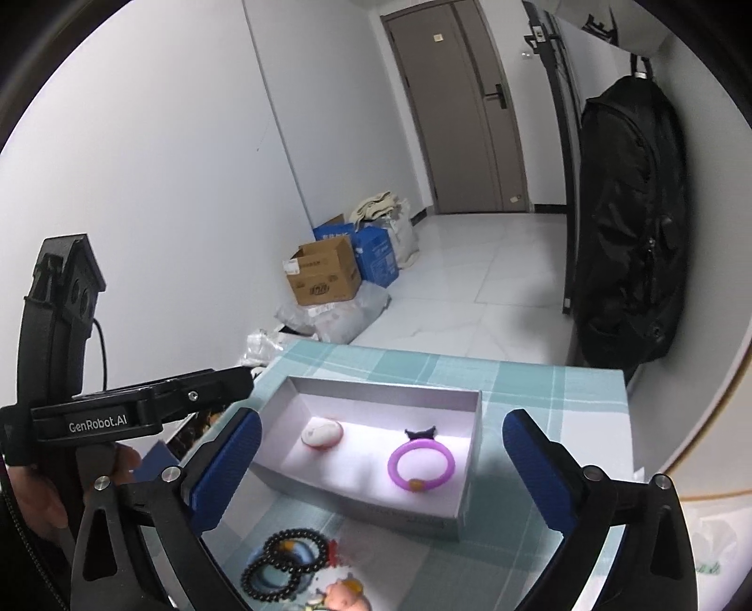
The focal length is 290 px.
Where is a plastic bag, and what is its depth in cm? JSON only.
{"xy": [338, 323], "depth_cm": 107.8}
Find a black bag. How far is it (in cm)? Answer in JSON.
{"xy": [630, 278], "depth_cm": 26.6}
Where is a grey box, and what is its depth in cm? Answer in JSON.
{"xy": [346, 480], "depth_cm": 22.1}
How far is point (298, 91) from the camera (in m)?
1.069
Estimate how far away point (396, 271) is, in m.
1.511
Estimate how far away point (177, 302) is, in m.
0.823
